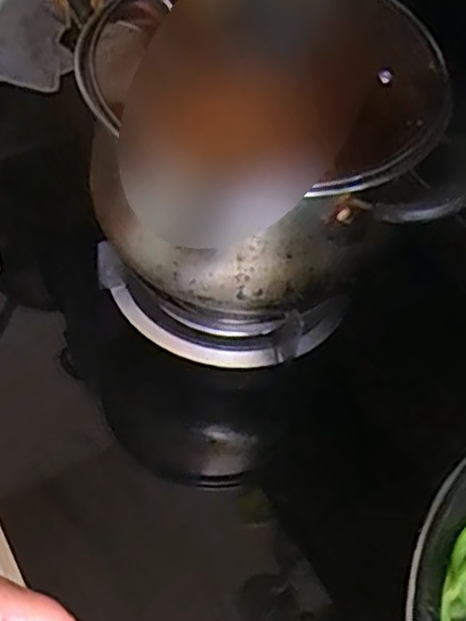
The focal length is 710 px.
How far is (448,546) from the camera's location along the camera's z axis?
0.40 meters

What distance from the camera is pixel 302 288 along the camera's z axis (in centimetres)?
51.8

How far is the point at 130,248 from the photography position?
0.53m

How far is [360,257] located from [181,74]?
255 mm

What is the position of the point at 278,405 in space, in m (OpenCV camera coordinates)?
(0.050, 0.105, 0.779)

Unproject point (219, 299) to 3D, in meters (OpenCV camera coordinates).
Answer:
(-0.010, -0.008, 0.511)

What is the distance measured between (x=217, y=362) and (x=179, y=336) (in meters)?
0.04

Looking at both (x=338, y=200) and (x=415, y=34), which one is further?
(x=415, y=34)

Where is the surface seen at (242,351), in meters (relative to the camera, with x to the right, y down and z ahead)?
(0.008, 0.036, 0.608)

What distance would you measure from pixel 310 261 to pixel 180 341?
16.4 centimetres

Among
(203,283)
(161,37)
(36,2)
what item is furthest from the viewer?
(36,2)

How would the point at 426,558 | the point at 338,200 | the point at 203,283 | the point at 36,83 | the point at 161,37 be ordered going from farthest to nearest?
the point at 36,83 → the point at 161,37 → the point at 203,283 → the point at 338,200 → the point at 426,558

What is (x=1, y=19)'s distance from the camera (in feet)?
2.80

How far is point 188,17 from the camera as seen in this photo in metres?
0.62

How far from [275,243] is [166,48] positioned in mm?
251

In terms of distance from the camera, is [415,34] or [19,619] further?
[415,34]

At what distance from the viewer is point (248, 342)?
620 millimetres

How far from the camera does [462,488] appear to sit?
391 mm

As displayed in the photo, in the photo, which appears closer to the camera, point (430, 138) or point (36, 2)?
point (430, 138)

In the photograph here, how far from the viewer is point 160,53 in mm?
628

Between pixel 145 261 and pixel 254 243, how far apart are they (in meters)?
0.09

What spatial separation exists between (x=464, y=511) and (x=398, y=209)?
18.4 centimetres

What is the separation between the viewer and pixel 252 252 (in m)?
0.48
